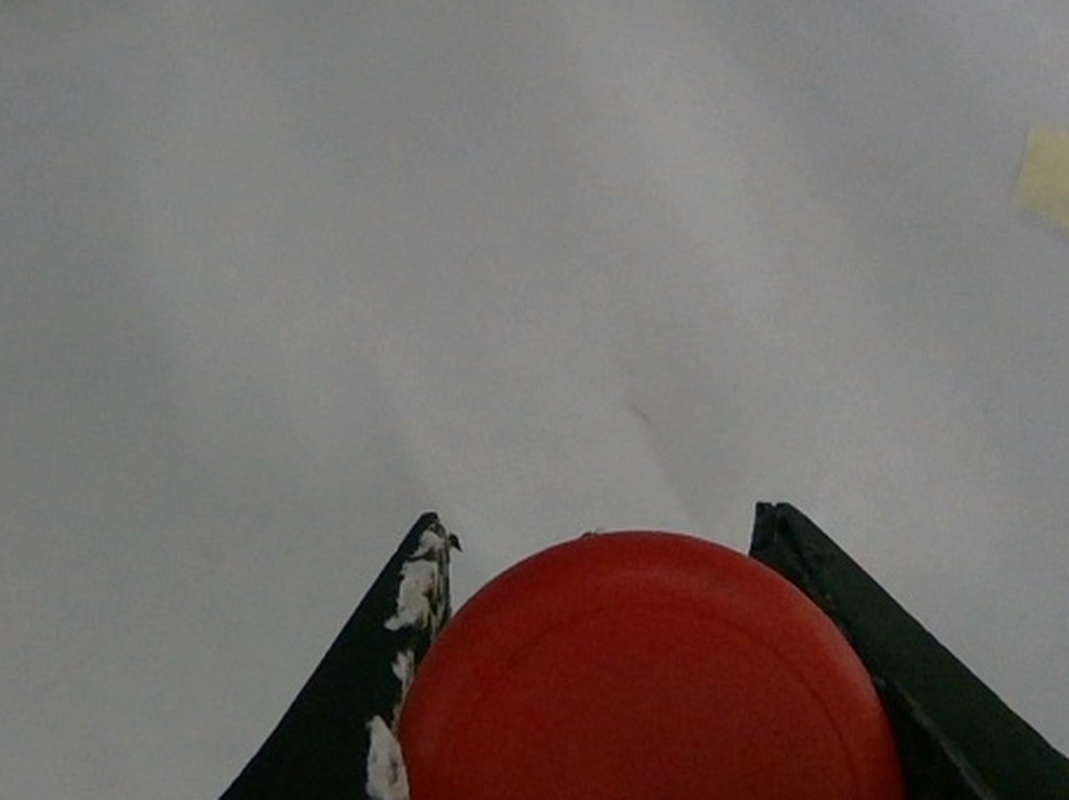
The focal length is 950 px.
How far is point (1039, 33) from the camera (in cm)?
25.9
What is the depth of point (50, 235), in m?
0.249
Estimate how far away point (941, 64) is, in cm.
25.6
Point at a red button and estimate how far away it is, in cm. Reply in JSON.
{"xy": [639, 700], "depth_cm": 6.6}
